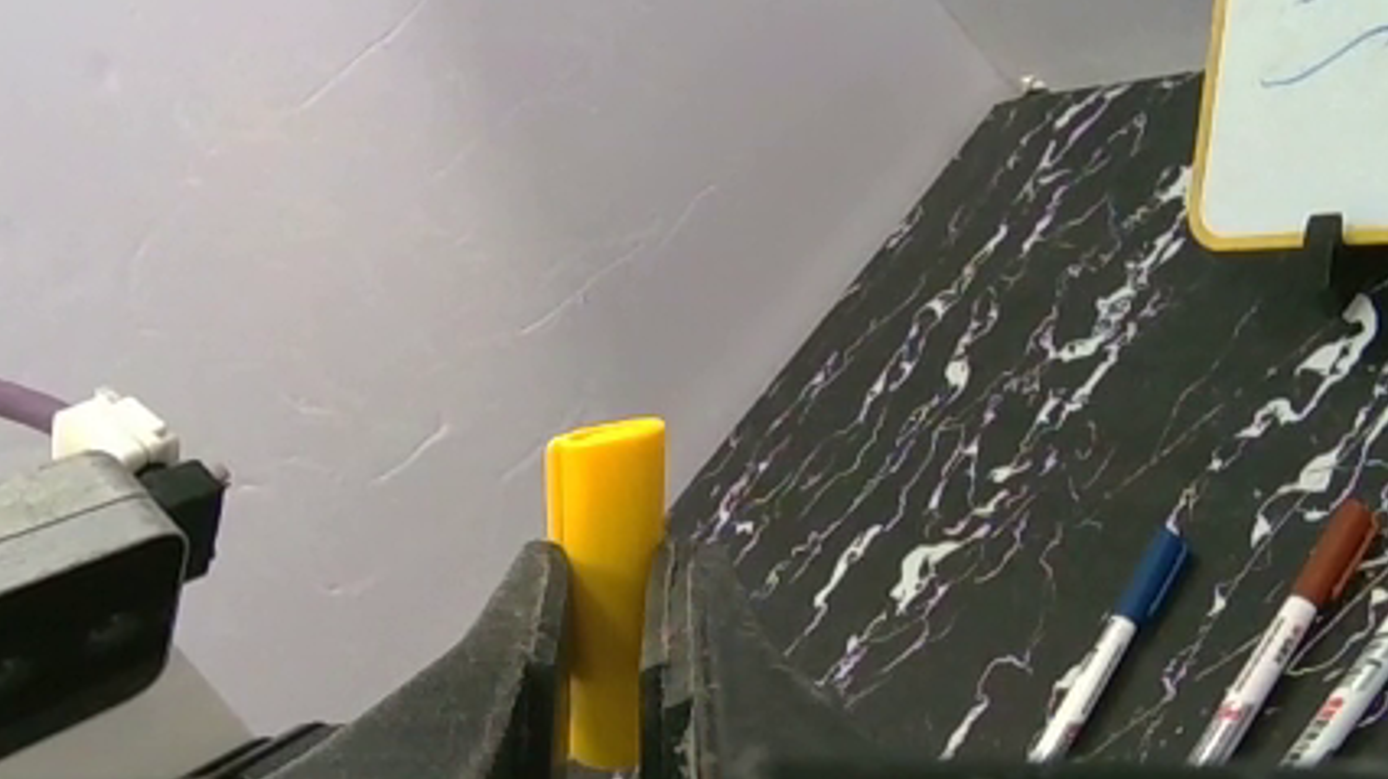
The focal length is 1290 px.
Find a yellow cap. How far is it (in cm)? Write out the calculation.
Position in the image: (607, 480)
Edges: (604, 425), (604, 767)
Size in pixels = 767 - 425 = 342 px
True size ~ 3.9 cm
Depth = focal length * true size / size in pixels = 1290 * 3.9 / 342 = 14.7 cm
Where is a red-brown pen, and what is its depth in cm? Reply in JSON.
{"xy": [1347, 536], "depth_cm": 43.1}
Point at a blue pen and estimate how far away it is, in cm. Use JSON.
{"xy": [1164, 555], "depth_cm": 48.3}
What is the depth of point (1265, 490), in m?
0.485
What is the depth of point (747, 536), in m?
0.737
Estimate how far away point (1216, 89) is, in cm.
57.0
